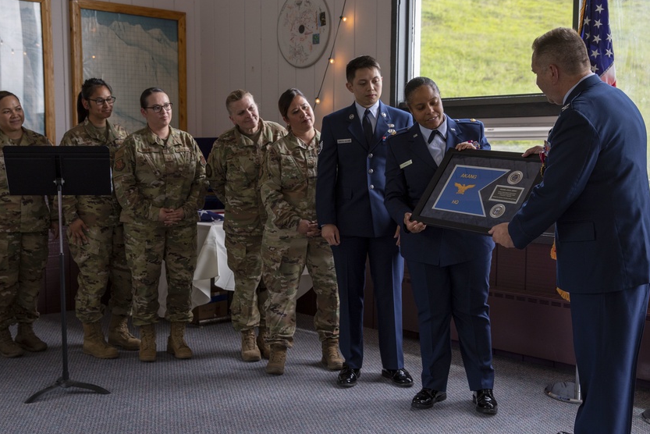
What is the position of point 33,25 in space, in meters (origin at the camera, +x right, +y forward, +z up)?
(-2.21, 5.52, 1.45)

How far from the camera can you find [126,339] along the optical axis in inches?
183

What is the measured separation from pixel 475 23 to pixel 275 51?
71.4 inches

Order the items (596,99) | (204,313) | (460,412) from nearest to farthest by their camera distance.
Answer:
(596,99) → (460,412) → (204,313)

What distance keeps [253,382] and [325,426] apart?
754 millimetres

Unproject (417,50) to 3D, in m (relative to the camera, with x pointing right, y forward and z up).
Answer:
(0.64, 5.10, 1.15)

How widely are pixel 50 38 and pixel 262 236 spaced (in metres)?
2.63

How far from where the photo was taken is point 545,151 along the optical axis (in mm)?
2898

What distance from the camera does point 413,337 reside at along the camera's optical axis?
199 inches

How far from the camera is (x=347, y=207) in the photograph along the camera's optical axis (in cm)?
379

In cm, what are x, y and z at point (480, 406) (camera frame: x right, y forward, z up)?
(74, 350, -90)

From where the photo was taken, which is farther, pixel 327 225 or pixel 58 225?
pixel 58 225

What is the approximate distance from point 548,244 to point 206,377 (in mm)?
2117

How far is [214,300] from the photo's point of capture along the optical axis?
537 centimetres

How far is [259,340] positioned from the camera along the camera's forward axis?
459cm

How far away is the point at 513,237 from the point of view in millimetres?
2667

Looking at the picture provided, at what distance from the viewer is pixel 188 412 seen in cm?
352

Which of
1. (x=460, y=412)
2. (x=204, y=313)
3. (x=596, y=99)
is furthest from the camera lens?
(x=204, y=313)

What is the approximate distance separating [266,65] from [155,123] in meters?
1.97

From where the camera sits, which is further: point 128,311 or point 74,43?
point 74,43

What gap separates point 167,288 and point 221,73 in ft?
7.52

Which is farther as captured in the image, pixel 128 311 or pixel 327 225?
pixel 128 311

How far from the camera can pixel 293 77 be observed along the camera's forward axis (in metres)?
5.81
